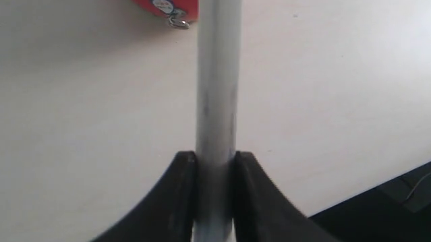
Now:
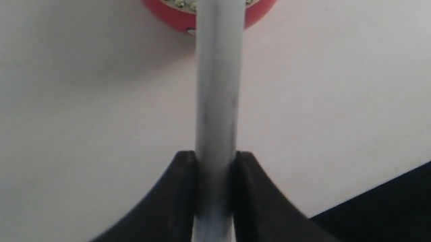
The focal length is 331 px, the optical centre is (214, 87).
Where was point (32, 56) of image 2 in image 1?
out of view
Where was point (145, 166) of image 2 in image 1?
[78, 159]
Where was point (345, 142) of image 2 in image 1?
[304, 152]
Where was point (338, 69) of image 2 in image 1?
[303, 75]
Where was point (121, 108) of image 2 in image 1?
[59, 87]
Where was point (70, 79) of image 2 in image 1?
[2, 46]
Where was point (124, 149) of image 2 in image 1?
[55, 135]
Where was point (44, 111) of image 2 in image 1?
out of view
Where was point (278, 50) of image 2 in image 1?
[244, 47]
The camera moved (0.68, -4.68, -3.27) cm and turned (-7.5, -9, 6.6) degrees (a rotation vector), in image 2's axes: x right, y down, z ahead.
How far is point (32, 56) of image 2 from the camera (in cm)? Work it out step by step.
Same point in image 1: out of view, so can't triangulate
Depth ≈ 33.3 cm
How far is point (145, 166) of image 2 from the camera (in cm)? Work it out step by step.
Same point in image 1: (78, 159)
Lens distortion: small
With the camera's turn undone = (78, 159) rotated by (7.5, 9, -6.6) degrees = (144, 123)
Disparity in y = 123 - 166 = -43 px
Pixels from centre = 123 - 87 = 36 px
Depth = (focal length × move down - pixels from centre × move ahead) / disparity = (331 × (-4.68) - 36 × (-3.27)) / (-43) = (-1549.08 - (-117.72)) / (-43) = -1431.36 / (-43) = 33.3 cm
